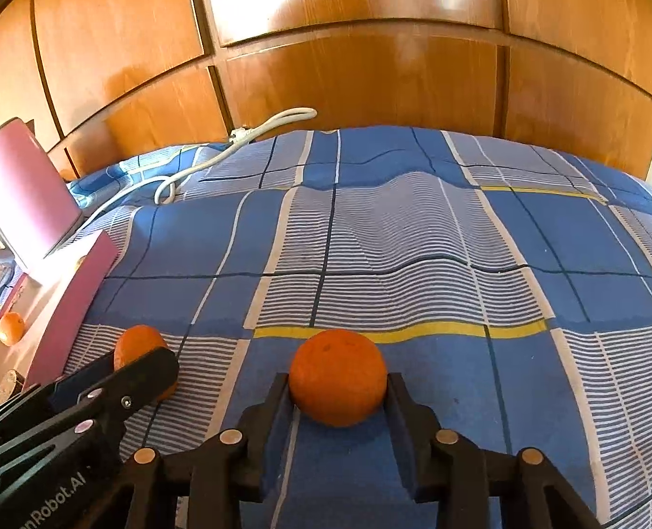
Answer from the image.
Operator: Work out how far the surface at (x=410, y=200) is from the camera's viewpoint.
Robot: 22.1 centimetres
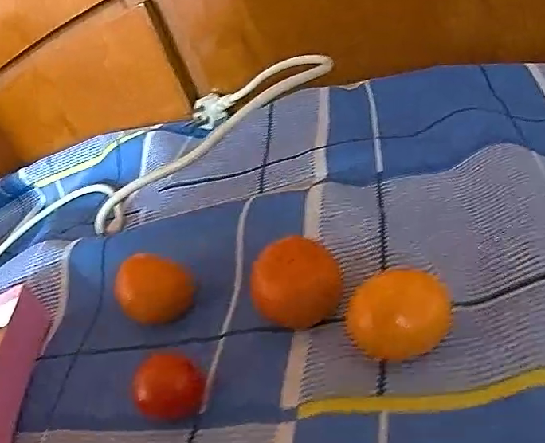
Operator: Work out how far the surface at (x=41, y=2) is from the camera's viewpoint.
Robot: 41.6 centimetres
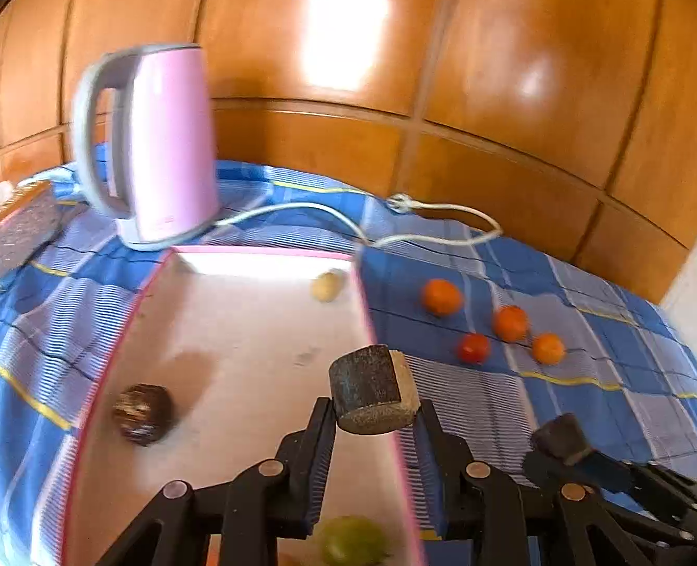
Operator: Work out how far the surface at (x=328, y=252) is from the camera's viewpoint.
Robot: 31.7 centimetres
